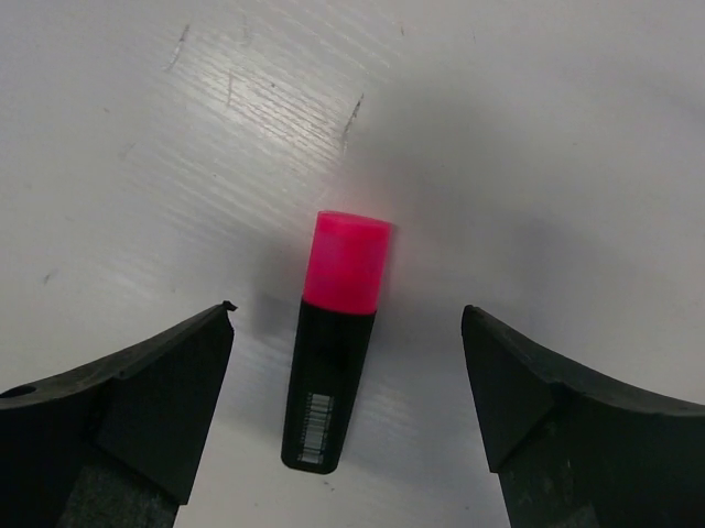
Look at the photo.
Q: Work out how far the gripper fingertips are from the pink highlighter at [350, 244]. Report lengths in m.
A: Close to 0.025 m.
